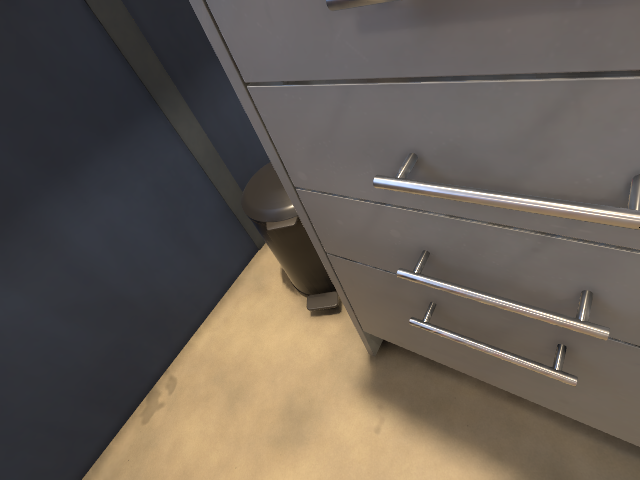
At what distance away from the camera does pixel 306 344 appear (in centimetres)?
96.8

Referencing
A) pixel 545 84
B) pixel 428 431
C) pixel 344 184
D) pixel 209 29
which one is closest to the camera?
pixel 545 84

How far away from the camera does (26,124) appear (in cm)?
66.3

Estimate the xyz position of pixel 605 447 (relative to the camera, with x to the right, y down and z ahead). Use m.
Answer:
(0.531, 0.386, 0.644)

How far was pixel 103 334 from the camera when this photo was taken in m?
0.875

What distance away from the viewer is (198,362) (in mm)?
1040

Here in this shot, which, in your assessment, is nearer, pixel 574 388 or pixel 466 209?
pixel 466 209

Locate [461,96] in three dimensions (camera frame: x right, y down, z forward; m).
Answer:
(0.103, -0.105, 0.252)

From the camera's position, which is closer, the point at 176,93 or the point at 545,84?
the point at 545,84

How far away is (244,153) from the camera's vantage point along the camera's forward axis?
1114 millimetres

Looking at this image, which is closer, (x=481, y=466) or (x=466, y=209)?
(x=466, y=209)

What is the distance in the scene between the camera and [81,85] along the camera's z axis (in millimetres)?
720

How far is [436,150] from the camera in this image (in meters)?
0.300

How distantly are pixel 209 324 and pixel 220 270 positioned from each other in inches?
6.96

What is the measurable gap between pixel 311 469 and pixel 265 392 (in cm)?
22.0

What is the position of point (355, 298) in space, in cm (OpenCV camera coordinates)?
(6.7, 11.0, 65.3)

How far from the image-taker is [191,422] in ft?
3.034

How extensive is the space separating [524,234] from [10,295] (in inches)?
35.84

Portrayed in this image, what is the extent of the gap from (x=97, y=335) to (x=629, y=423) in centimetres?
105.8

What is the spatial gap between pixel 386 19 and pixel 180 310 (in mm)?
1006

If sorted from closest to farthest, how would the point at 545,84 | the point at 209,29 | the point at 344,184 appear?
the point at 545,84 < the point at 209,29 < the point at 344,184

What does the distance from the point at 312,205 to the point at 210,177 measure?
2.116ft

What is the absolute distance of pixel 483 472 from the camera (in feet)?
2.213
